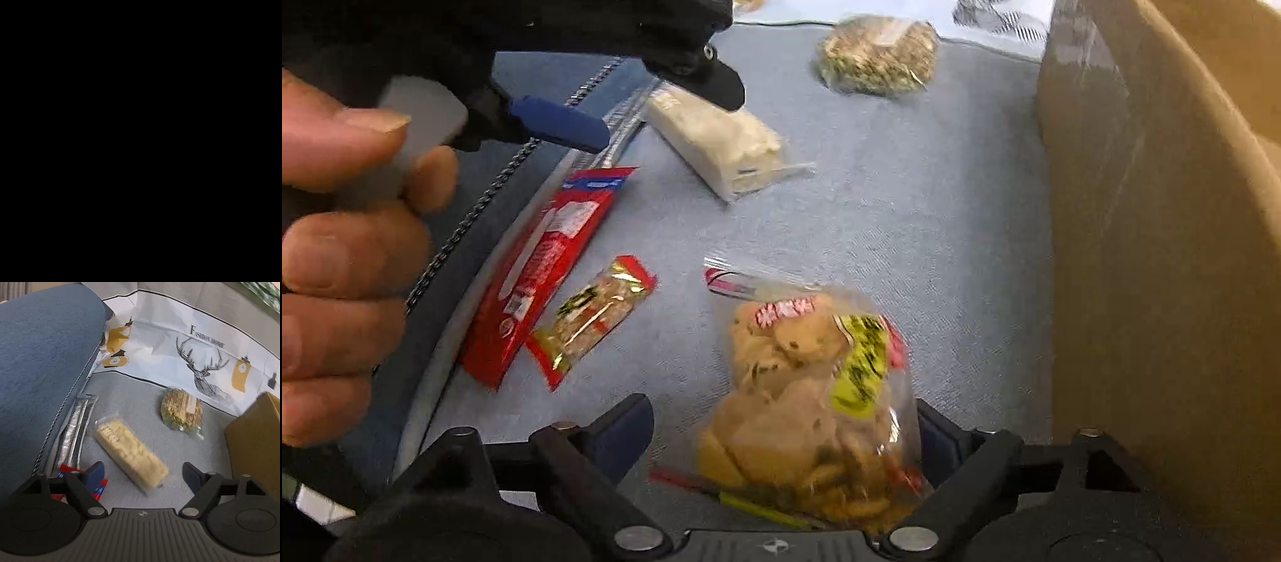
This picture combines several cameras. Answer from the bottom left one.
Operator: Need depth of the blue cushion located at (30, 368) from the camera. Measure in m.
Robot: ~0.110 m
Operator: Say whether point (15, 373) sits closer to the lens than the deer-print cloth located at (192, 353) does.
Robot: Yes
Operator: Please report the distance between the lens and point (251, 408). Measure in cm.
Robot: ~24.5 cm
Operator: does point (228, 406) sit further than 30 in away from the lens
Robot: No
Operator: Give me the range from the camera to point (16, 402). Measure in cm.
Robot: ~9.7 cm
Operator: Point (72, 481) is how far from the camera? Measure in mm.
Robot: ~82 mm
